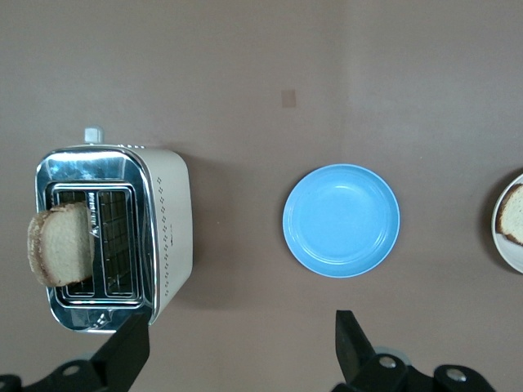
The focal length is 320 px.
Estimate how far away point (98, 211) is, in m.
0.396
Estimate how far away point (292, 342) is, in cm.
59.7
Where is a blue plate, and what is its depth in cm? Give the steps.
Pixel: (341, 210)
Edge pixels: (283, 220), (399, 220)
Size in pixels = 399 − 283 = 116 px
Physical size ≈ 19.7 cm
Distance from the camera = focal length × physical size / size in pixels = 320 × 19.7 / 116 = 54.3 cm
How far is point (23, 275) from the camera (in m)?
0.605
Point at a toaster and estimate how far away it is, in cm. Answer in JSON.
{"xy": [133, 187], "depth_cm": 38.9}
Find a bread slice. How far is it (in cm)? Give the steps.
Pixel: (60, 244)
Edge pixels: (54, 207), (66, 283)
Size in pixels = √((66 − 54)² + (283 − 207)²) = 77 px
Physical size ≈ 9.5 cm
Distance from the camera = focal length × physical size / size in pixels = 320 × 9.5 / 77 = 39.5 cm
